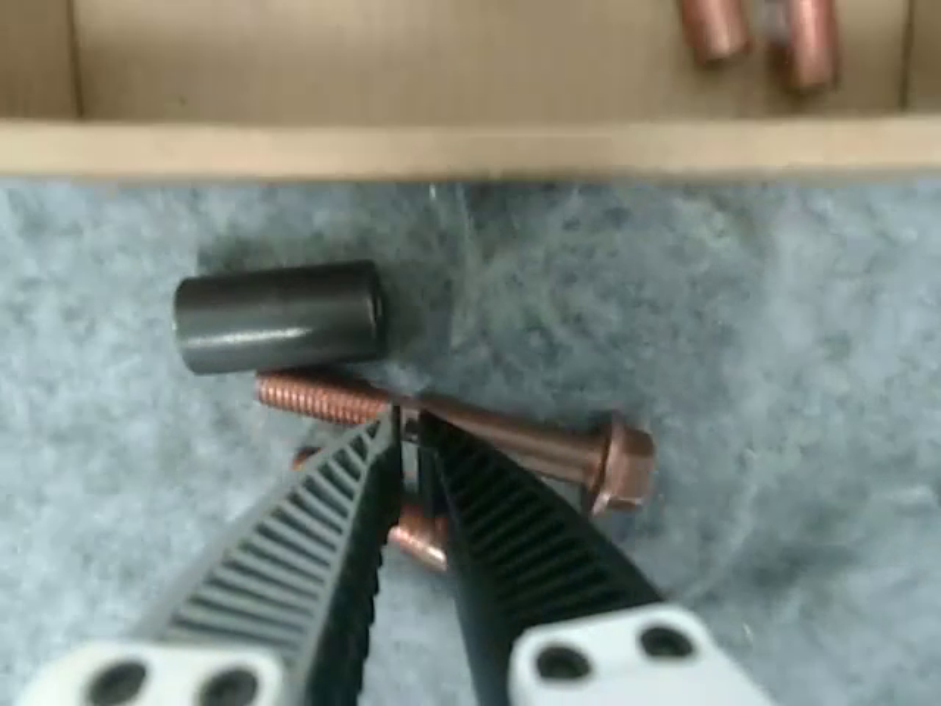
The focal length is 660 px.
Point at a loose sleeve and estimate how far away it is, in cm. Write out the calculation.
Location: (278, 315)
Edges: (174, 329), (386, 308)
Size in the image = sqrt((386 - 174)**2 + (329 - 308)**2) = 213 px
Actual size ~ 4.0 cm
Distance from the camera = focal length * actual size / size in the image = 660 * 4.0 / 213 = 12.4 cm
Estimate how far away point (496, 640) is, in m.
0.08
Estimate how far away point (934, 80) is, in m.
0.12
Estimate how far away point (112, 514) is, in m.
0.14
